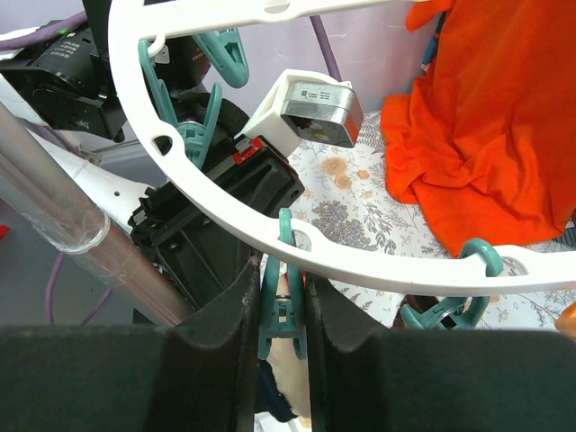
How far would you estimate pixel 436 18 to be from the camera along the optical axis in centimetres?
61.3

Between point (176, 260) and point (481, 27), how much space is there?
0.53 m

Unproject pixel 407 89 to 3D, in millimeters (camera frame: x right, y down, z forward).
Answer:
(248, -272, 735)

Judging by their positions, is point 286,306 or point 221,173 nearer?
point 286,306

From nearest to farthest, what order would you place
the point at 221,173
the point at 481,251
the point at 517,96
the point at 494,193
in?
1. the point at 481,251
2. the point at 221,173
3. the point at 517,96
4. the point at 494,193

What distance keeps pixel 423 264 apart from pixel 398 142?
1.876 feet

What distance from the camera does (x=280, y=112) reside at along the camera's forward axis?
21.9cm

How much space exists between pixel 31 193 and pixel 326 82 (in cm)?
16.0

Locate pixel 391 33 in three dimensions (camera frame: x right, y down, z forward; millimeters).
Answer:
(186, -335, 630)

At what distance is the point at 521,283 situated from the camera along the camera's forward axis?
4.04 inches

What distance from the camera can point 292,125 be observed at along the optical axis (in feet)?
0.74

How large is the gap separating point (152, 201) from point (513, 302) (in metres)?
0.48

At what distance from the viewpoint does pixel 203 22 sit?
0.17m

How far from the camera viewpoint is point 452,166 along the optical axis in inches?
23.30

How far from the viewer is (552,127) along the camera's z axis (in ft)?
1.53

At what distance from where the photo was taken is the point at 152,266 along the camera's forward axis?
17.8cm

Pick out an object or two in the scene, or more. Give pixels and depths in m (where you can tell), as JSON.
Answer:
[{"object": "teal clip", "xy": [283, 324], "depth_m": 0.120}, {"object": "hanger", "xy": [387, 263]}]

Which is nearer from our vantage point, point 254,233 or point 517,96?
point 254,233
